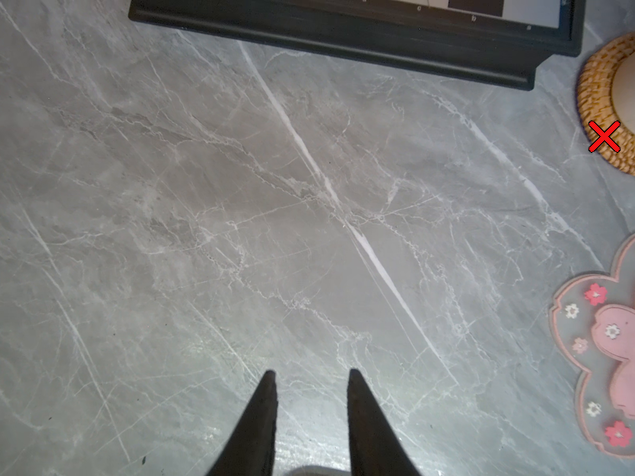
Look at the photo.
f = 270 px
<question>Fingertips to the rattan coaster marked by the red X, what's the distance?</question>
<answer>Approx. 27.0 centimeters</answer>
